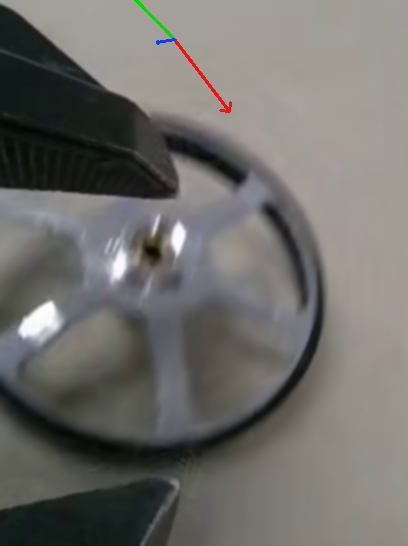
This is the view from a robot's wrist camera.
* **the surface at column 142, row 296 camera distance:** 12.7 centimeters
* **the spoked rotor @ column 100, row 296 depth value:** 12.6 centimeters
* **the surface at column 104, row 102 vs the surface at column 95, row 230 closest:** the surface at column 104, row 102
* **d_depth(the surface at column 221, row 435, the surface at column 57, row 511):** 3.9 centimeters
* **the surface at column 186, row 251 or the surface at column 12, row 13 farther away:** the surface at column 186, row 251
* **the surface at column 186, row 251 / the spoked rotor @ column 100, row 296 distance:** 2.0 centimeters
